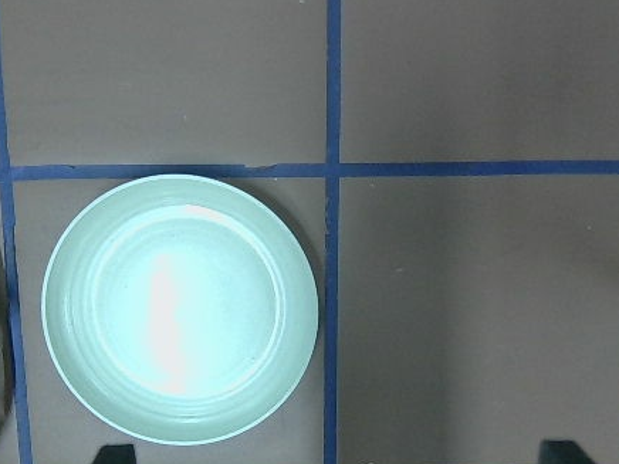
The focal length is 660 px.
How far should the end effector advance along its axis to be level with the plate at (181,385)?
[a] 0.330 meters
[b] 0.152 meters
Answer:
[a] 0.330 meters
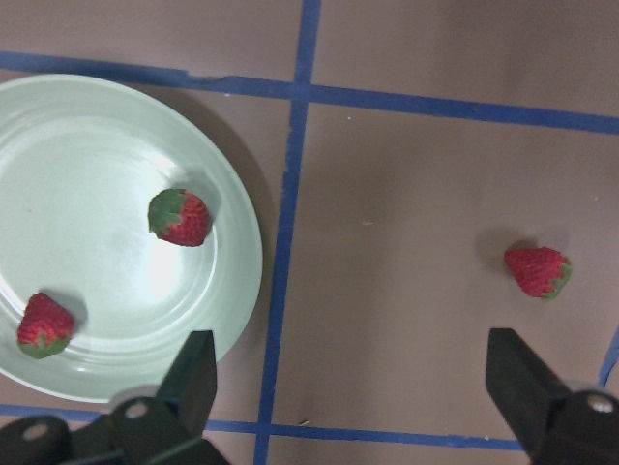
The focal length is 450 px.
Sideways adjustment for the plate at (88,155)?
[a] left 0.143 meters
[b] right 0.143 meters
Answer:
[a] left 0.143 meters
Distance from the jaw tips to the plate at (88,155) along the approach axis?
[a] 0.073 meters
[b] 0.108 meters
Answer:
[b] 0.108 meters
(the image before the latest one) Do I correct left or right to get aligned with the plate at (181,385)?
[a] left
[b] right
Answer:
[a] left
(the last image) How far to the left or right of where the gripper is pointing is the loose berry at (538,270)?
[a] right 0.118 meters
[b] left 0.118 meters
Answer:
[a] right 0.118 meters
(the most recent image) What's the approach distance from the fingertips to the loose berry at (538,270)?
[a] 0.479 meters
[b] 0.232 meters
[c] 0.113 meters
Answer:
[c] 0.113 meters
